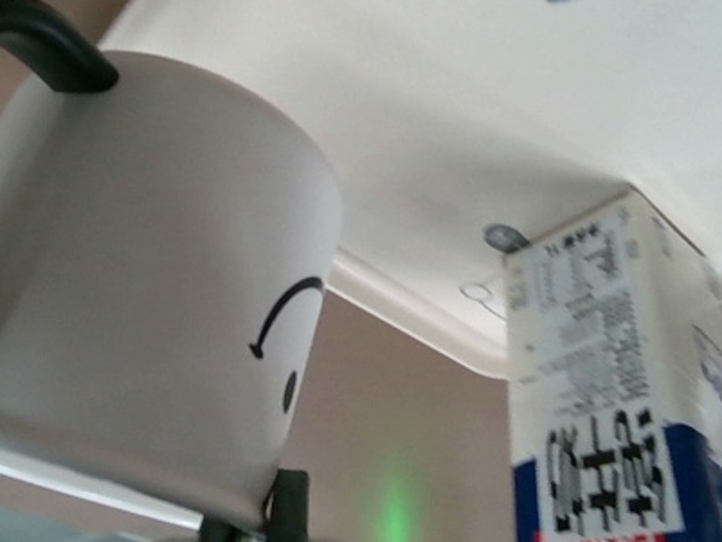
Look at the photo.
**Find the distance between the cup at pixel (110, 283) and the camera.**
Around 120 millimetres

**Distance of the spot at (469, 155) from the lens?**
Around 305 millimetres

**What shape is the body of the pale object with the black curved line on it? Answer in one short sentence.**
It is roughly a cylinder with rounded edges.

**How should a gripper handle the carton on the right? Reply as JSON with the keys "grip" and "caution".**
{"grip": "hold it gently by two opposite sides", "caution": "avoid squeezing hard, as the carton could crush or leak"}

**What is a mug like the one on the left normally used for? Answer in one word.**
Drinking

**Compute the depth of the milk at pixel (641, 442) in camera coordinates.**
Around 255 millimetres

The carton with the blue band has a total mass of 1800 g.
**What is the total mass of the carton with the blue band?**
1800 g

